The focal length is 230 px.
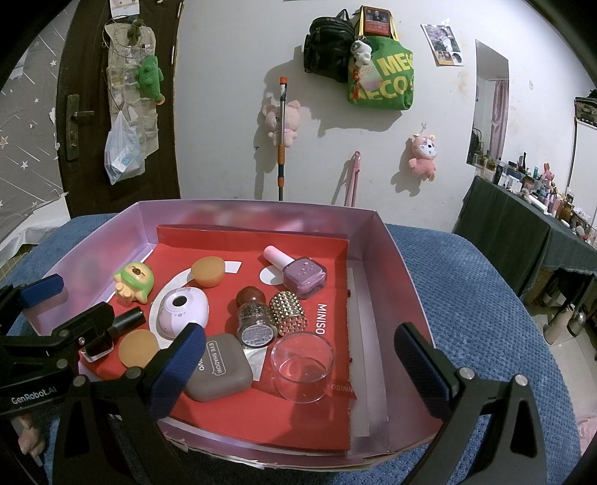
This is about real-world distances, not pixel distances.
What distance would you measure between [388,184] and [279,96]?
0.765 metres

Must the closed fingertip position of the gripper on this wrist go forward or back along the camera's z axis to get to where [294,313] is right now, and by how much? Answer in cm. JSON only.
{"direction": "forward", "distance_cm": 4.1}

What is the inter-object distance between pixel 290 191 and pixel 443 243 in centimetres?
102.8

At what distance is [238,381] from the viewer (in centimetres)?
12.9

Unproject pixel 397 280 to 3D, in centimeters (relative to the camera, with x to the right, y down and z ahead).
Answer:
(7.3, 1.6, 15.9)

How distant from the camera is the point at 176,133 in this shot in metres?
1.085

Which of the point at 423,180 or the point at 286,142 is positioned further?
the point at 423,180

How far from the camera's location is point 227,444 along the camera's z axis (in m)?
0.101

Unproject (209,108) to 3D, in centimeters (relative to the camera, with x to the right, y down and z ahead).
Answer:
(-49.9, -83.9, 100.1)

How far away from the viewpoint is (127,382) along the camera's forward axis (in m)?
0.054

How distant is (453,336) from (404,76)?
1081 mm

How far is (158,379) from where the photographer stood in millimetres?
61

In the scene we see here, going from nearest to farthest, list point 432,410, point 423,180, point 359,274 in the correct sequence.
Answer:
point 432,410 < point 359,274 < point 423,180

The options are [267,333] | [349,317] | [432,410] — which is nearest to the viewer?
[432,410]

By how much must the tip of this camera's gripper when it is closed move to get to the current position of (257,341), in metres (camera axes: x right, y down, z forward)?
(-0.033, 0.026, 0.035)

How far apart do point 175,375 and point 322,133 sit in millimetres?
1214

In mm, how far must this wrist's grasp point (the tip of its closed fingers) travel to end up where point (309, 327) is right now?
63

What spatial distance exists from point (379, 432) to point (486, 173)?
1.505 m

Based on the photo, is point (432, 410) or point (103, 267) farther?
point (103, 267)

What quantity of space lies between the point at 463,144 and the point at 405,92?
514 mm

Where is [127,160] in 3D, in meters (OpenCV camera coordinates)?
(-0.686, -0.392, 0.660)

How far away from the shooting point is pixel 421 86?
2.678ft

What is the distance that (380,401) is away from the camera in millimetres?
131

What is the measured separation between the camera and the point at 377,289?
0.662 feet

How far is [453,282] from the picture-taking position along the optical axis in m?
0.246

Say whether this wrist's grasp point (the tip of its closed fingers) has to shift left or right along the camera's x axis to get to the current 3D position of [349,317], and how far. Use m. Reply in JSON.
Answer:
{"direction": "right", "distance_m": 0.045}

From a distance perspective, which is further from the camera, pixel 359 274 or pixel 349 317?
pixel 359 274
